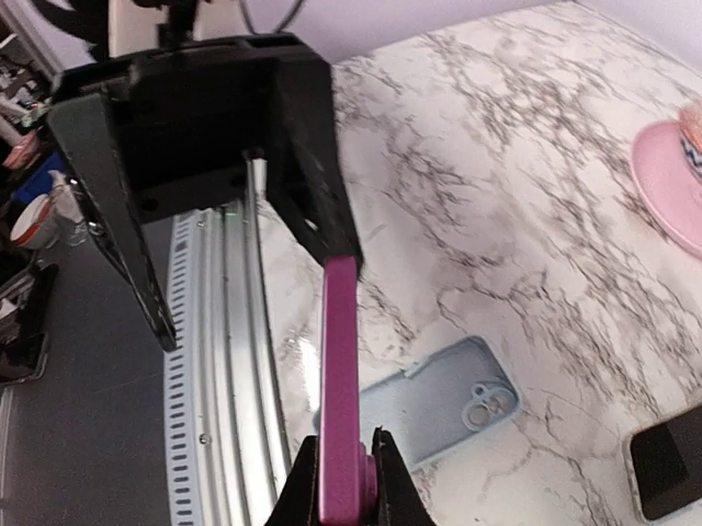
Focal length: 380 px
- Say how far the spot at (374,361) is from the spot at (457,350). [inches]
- 3 in
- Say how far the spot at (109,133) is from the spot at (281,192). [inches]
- 3 in
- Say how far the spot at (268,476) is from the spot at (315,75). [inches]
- 11 in
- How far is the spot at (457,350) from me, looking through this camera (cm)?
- 28 cm
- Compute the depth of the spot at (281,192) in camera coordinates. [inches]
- 6 in
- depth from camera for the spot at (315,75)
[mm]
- 121 mm
